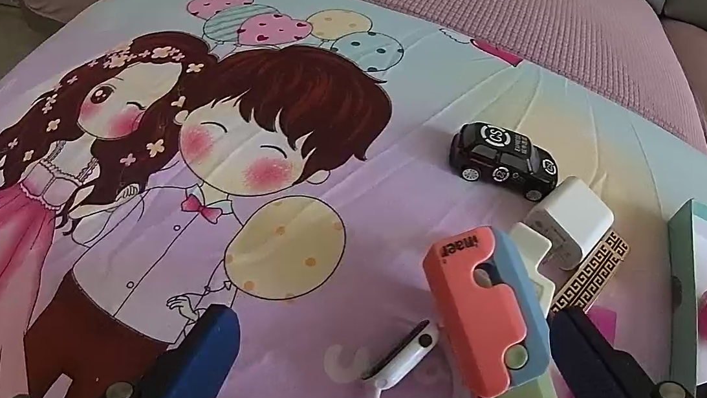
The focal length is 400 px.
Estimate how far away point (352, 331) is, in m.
0.184
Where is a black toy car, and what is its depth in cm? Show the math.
Position in the image: (504, 158)
Endpoints: (497, 184), (514, 132)
Size in pixels = √((514 - 497)² + (184 - 132)²) = 55 px
Physical size ≈ 3.4 cm
Depth = focal length × physical size / size in pixels = 400 × 3.4 / 55 = 24.7 cm
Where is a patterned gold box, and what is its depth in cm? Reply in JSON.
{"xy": [591, 272], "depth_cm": 20.5}
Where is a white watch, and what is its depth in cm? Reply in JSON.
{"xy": [404, 366], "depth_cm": 15.0}
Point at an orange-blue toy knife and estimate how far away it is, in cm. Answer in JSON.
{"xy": [488, 317], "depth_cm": 15.2}
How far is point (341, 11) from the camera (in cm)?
34.7
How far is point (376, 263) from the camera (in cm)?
20.6
